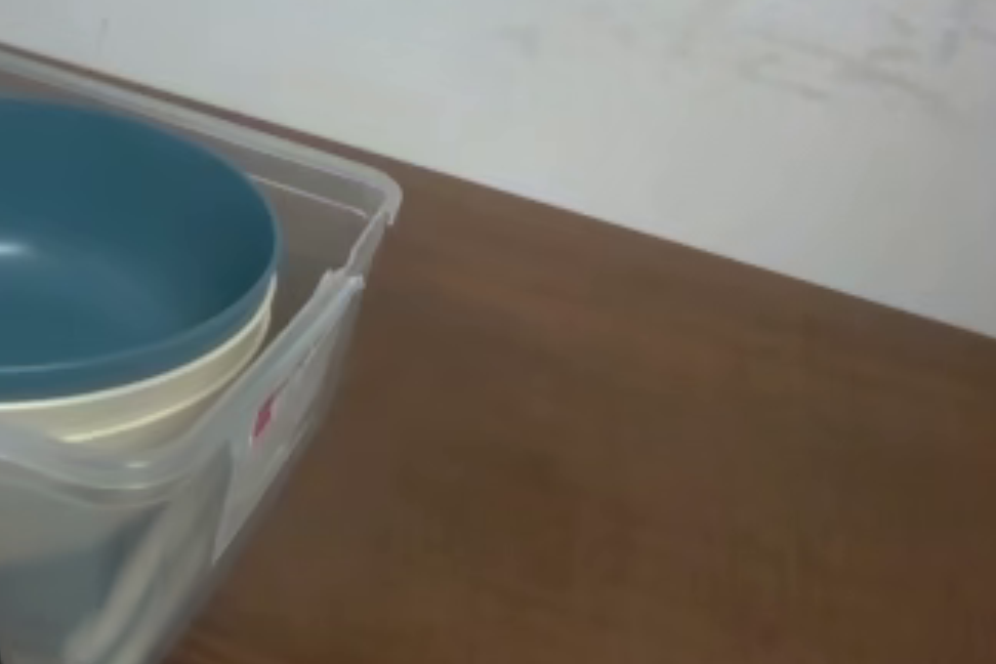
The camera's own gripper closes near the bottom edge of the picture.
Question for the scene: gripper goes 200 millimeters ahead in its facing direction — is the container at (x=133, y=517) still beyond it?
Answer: No
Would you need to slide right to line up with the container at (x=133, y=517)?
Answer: No
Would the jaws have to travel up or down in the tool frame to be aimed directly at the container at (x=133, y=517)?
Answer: Down
